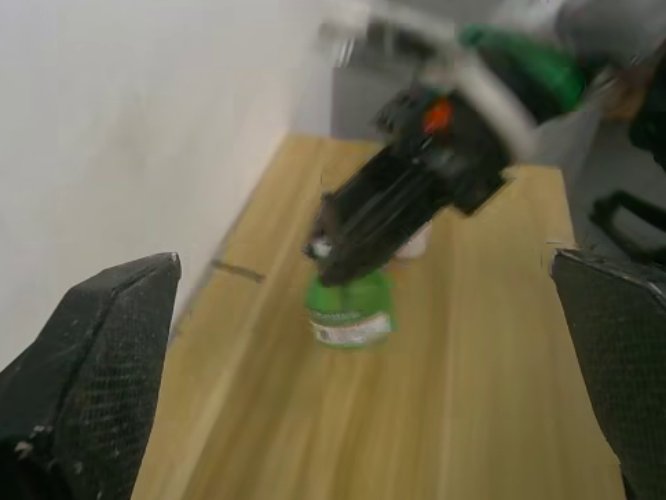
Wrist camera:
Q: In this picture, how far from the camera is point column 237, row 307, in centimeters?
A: About 41.0 cm
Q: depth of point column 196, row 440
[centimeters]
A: About 32.7 cm
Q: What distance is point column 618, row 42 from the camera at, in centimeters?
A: About 23.8 cm
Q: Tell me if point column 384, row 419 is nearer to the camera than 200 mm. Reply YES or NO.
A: NO
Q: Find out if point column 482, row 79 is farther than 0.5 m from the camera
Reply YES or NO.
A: NO
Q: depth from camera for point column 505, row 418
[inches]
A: About 13.3 in
